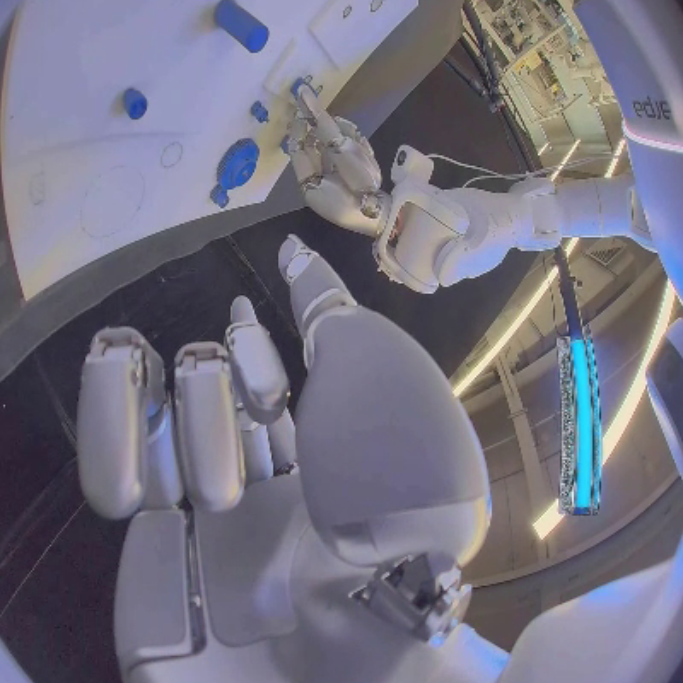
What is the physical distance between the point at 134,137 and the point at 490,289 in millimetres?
1501

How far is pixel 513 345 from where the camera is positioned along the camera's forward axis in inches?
103.10

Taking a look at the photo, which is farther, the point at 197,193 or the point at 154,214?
the point at 197,193

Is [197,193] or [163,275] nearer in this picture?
[197,193]

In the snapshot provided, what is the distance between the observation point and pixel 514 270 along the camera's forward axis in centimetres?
118.6

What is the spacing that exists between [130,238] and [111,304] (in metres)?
0.54

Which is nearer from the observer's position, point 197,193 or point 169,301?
point 197,193

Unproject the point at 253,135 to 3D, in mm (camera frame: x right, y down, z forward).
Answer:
(-105, -208, 229)

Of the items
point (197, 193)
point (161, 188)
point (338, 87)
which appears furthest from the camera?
point (338, 87)

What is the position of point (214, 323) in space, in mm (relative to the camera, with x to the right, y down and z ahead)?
(-459, -52, 749)

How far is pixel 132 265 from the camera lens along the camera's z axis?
198 mm

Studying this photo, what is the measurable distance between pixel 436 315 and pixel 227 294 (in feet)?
3.28

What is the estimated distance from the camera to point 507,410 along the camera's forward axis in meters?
2.31

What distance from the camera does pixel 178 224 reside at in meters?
0.23

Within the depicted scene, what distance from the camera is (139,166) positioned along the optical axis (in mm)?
121

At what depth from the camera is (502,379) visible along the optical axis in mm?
2330

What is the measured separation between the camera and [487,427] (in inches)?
95.13

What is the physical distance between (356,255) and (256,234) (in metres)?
0.42

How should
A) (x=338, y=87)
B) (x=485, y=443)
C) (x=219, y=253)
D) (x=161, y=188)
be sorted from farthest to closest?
(x=485, y=443) → (x=219, y=253) → (x=338, y=87) → (x=161, y=188)

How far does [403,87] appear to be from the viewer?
0.46m

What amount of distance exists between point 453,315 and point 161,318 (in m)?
1.33

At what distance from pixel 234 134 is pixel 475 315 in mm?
1347

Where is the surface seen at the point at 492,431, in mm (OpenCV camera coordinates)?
(1808, 843, 2357)
